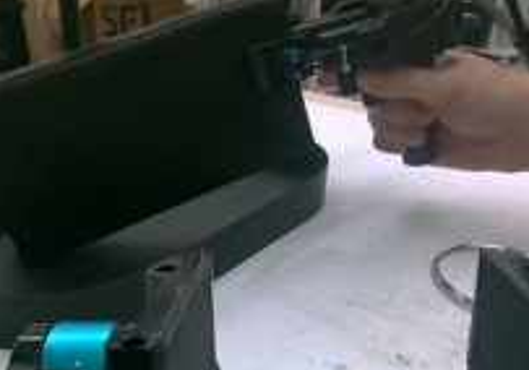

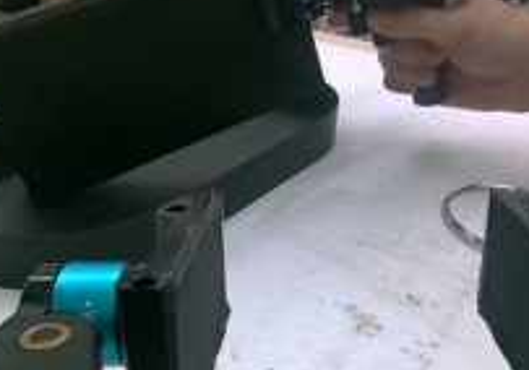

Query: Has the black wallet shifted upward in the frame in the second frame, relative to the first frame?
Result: yes
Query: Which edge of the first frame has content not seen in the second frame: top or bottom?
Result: top
